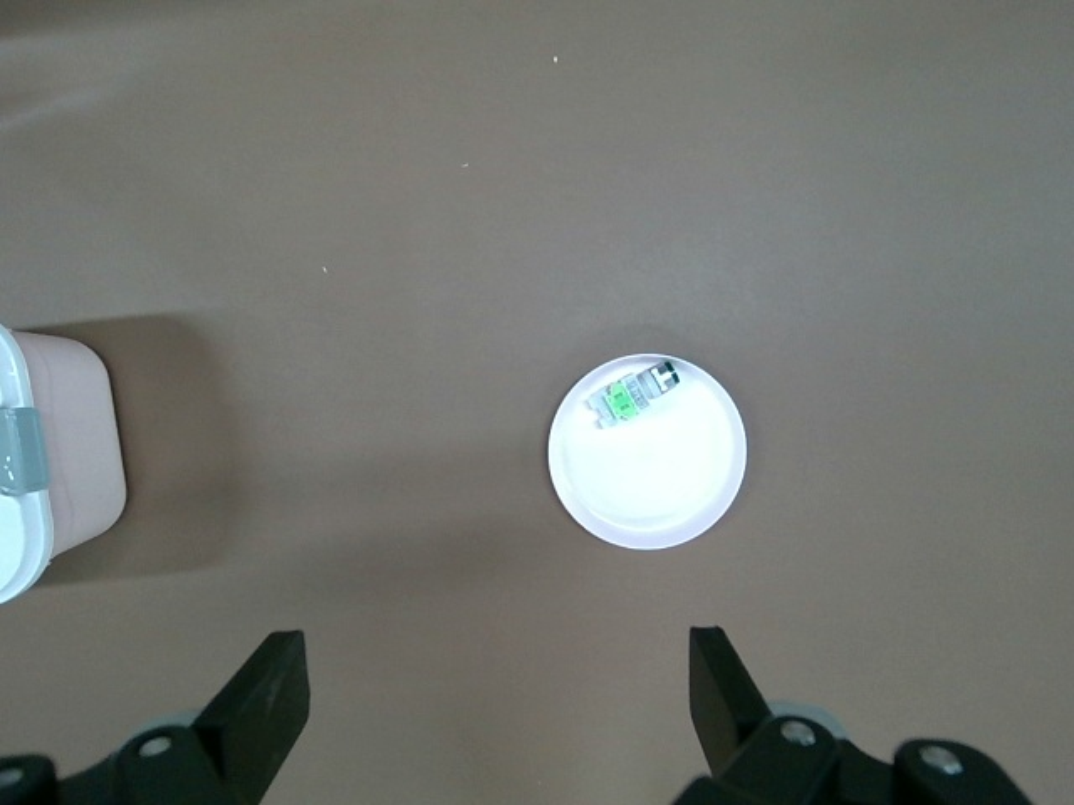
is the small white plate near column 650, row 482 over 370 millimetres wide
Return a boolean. false
